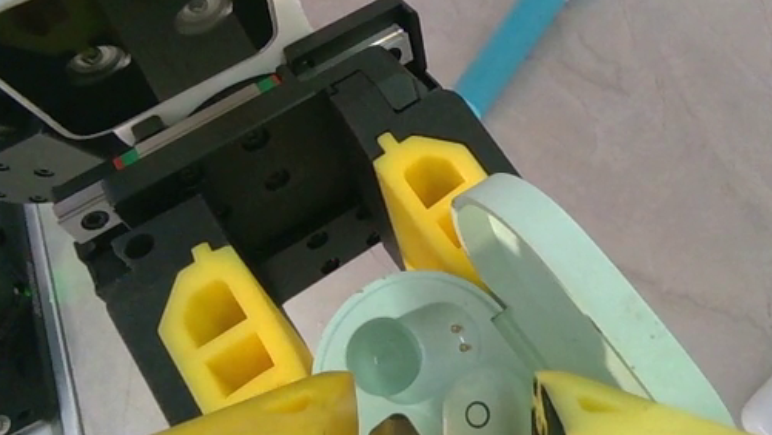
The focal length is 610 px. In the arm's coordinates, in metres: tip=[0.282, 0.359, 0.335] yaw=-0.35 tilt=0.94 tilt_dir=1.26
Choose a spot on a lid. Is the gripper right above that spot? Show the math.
Lid: at (573, 315)
Going straight down, the gripper lands at: (448, 412)
Offset right in the picture ≈ 0.019 m
Offset up in the picture ≈ 0.010 m
Picture right, in the arm's axes = (cos(yaw), sin(yaw)) = (cos(-0.35), sin(-0.35)) = (0.939, -0.343)
Picture up, in the arm's axes = (-sin(yaw), cos(yaw)) = (0.343, 0.939)
Move = offset right × picture right + offset up × picture up = 0.019 × (0.939, -0.343) + 0.010 × (0.343, 0.939) = (0.021, 0.003) m
Goal = tip + move = (0.282, 0.359) + (0.021, 0.003) = (0.303, 0.362) m
Length of the move = √(0.021² + 0.003²) = 0.021 m
Lined up (within 0.02 m)? 0.021 ≥ 0.02, so no
